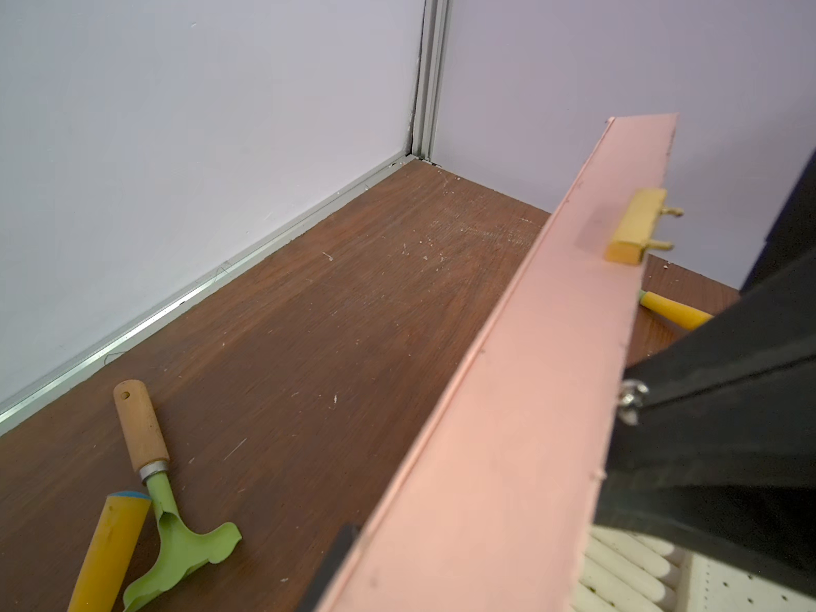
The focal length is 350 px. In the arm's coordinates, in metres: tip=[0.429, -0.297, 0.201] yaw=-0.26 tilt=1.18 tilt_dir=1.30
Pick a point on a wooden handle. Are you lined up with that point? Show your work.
Wooden handle: pixel (135, 411)
Spot straight below the gripper: (403, 523)
Error right in the picture ≈ -0.219 m
Error up in the picture ≈ 0.116 m
Picture right, in the arm's axes = (cos(yaw), sin(yaw)) = (cos(-0.26), sin(-0.26)) = (0.966, -0.257)
Picture up, in the arm's axes = (-sin(yaw), cos(yaw)) = (0.257, 0.966)
Move = error right × picture right + error up × picture up = -0.219 × (0.966, -0.257) + 0.116 × (0.257, 0.966) = (-0.182, 0.168) m
Target = tip + move = (0.429, -0.297) + (-0.182, 0.168) = (0.247, -0.129) m
Length of the move = √((-0.182)² + 0.168²) = 0.248 m
Lined up (within 0.02 m)? 0.248 ≥ 0.02, so no
